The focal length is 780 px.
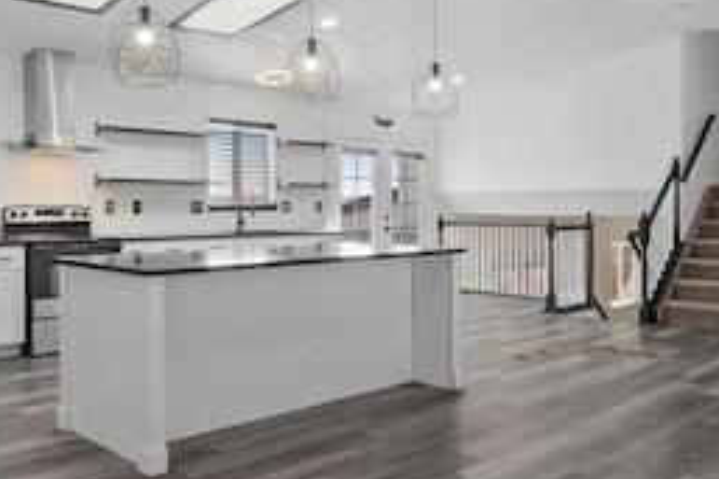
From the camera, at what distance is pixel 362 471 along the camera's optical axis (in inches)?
144

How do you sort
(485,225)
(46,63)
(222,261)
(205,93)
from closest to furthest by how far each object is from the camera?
(222,261)
(46,63)
(205,93)
(485,225)

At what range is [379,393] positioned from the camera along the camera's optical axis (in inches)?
200

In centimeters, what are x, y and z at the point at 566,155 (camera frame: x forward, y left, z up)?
(1019, -269, 112)

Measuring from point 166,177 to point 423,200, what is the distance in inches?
171

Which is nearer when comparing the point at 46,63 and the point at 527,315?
the point at 46,63

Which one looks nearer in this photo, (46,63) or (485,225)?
(46,63)

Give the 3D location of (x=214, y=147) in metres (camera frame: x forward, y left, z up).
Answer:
(8.40, 1.59, 1.02)

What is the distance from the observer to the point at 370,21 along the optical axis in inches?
286

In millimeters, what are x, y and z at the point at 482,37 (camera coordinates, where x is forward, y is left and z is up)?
(8137, -1288, 2141)

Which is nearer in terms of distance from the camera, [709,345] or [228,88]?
[709,345]

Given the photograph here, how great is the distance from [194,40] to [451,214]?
17.3ft

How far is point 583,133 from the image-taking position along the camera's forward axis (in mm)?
10014

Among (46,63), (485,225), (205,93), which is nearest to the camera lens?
(46,63)

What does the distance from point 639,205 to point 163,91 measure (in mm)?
5782

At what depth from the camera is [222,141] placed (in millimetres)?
8499

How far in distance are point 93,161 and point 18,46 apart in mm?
1289

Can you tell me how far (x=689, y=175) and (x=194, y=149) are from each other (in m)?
5.50

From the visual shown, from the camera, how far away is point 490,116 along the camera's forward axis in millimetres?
10972

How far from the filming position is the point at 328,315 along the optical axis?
4.79m

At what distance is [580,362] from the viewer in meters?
6.01

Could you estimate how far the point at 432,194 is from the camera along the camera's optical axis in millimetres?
11223

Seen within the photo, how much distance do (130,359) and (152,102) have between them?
4.54m
